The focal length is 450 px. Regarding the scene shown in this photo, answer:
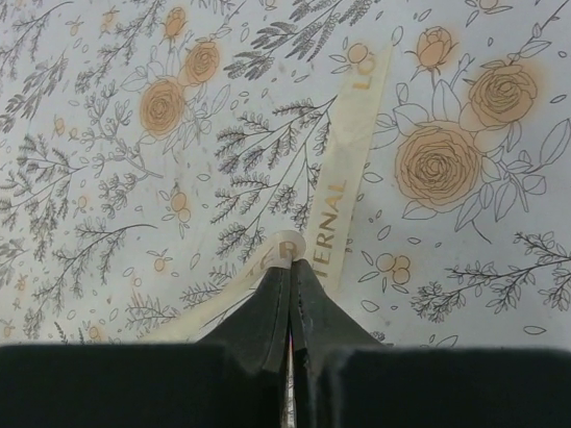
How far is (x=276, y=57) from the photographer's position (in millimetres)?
253

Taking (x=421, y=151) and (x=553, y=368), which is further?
(x=421, y=151)

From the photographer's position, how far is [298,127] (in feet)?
0.799

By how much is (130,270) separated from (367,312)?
0.165 m

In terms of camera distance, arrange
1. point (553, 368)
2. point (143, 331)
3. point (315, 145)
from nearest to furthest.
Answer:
point (553, 368), point (315, 145), point (143, 331)

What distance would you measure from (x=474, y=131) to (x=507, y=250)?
5.4 centimetres

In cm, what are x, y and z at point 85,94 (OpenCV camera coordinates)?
(-14.8, -8.9, 33.6)

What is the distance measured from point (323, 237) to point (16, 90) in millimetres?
313

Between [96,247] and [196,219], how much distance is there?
9.2 centimetres

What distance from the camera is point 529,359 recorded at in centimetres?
3.3

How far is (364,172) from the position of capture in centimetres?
22.3

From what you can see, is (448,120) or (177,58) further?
(177,58)

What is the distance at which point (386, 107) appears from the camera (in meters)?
0.220

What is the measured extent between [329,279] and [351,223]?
0.031 meters

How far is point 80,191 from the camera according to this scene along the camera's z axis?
33.1 centimetres

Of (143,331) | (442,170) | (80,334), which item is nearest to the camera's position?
(442,170)

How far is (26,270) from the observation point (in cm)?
35.9

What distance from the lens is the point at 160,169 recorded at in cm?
29.3

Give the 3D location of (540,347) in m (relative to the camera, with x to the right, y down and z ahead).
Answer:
(0.104, 0.054, 0.180)

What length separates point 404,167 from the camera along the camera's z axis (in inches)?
8.39

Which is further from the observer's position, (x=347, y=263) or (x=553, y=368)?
(x=347, y=263)

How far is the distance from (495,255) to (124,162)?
0.784 ft

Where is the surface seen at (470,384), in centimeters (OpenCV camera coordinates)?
(1.3, 1.2, 3.2)
